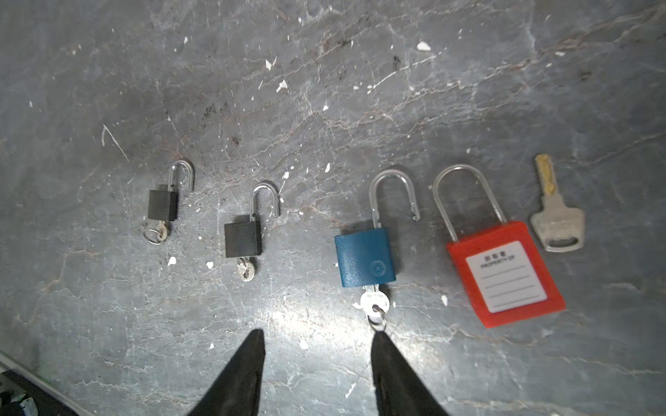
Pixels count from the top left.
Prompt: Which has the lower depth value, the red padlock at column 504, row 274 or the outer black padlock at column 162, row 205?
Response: red padlock

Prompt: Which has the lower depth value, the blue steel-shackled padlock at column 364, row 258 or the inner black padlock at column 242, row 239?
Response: blue steel-shackled padlock

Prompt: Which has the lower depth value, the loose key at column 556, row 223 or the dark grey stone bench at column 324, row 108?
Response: loose key

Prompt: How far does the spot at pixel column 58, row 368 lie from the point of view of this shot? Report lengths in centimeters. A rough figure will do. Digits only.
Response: 32

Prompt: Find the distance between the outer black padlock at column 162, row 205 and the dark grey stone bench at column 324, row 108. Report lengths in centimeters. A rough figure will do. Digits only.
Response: 18

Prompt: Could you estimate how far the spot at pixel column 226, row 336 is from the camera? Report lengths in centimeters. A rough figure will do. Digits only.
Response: 22

